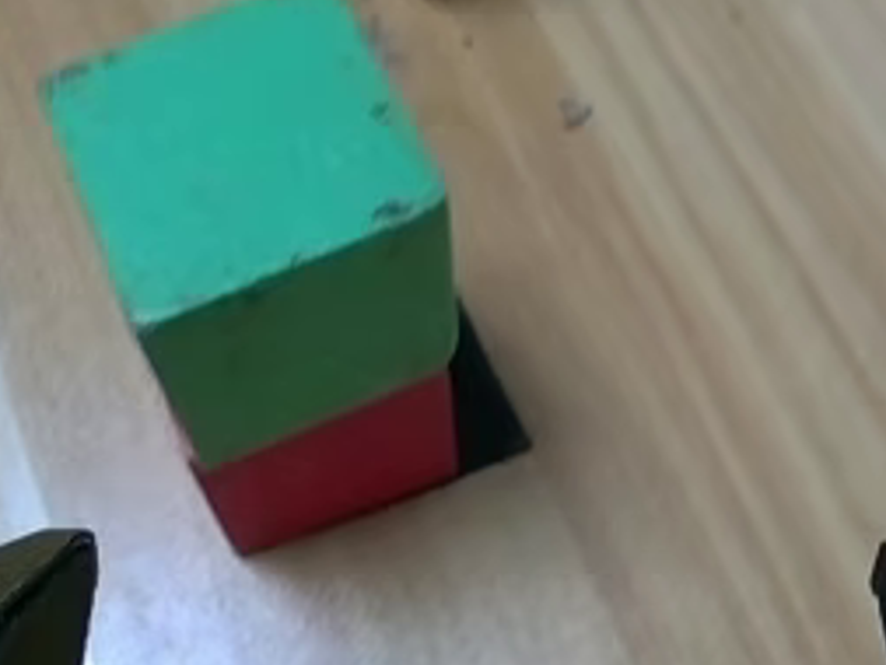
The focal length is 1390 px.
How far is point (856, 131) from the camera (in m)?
0.251
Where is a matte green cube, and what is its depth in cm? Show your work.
Location: (260, 187)
Opposite edges: (189, 22), (349, 406)
Span in the image = √((349 - 189)² + (406 - 22)²) = 416 px
Physical span ≈ 5.5 cm
Distance from the camera = focal length × physical span / span in the image = 1390 × 5.5 / 416 = 18.4 cm
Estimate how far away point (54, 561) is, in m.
0.117
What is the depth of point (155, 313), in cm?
16.2
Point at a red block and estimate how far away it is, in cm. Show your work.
Location: (383, 449)
Opposite edges: (217, 515), (452, 424)
Span in the image = √((452 - 217)² + (515 - 424)²) = 252 px
Physical span ≈ 3.9 cm
Distance from the camera = focal length × physical span / span in the image = 1390 × 3.9 / 252 = 21.5 cm
